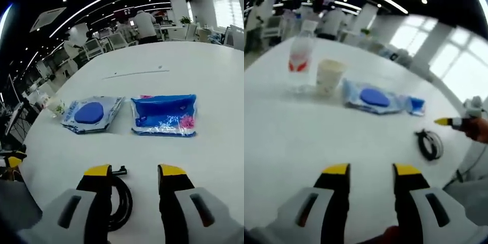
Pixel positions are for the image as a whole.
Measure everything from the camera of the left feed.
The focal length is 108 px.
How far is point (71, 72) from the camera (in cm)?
385.5
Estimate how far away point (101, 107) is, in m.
0.285
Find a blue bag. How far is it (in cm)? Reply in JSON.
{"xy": [165, 115], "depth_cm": 20.9}
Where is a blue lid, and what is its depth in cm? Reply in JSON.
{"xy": [90, 114], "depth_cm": 28.0}
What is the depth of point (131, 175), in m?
0.165
